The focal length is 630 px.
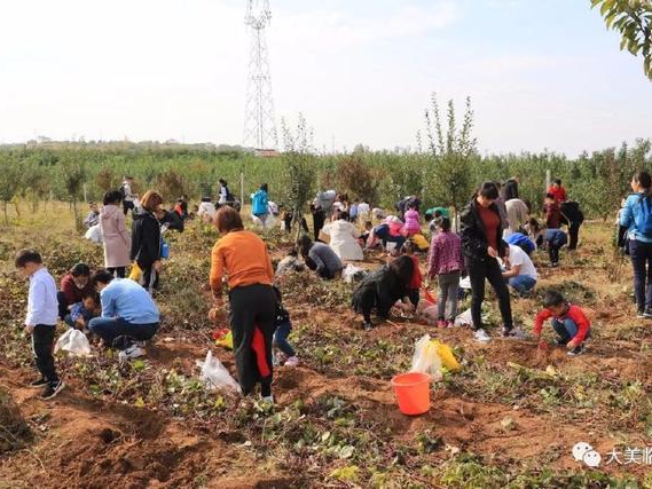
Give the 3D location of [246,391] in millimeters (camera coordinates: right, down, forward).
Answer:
(-624, 1158, 4995)

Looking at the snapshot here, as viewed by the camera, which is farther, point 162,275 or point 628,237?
point 162,275

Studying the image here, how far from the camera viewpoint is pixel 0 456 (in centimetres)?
443

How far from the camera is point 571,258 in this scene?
11.9 m

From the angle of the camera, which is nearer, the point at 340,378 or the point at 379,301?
the point at 340,378

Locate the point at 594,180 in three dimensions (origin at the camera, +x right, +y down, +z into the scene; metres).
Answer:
(8.55, -2.05, 19.99)

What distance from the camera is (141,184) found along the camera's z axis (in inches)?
1160

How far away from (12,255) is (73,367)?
25.6 feet

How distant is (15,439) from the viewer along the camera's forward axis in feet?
14.9

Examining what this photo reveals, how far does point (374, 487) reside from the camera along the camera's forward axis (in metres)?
3.71

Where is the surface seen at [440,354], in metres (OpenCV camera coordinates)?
(1.01, 0.97, 5.54)

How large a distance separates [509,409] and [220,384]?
2294mm

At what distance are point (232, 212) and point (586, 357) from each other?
356 cm

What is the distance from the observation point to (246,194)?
2984 centimetres

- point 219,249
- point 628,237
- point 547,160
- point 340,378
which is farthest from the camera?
point 547,160

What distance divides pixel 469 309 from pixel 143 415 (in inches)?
165

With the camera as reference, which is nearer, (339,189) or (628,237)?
(628,237)

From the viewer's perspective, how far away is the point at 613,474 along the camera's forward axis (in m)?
3.70

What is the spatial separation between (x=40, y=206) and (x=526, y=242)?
2533 cm

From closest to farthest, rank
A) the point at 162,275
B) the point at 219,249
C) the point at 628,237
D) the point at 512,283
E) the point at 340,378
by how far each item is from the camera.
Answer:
the point at 219,249, the point at 340,378, the point at 628,237, the point at 512,283, the point at 162,275

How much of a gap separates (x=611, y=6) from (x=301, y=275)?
7612 mm

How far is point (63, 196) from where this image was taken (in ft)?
82.2

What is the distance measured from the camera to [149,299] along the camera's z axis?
6384mm
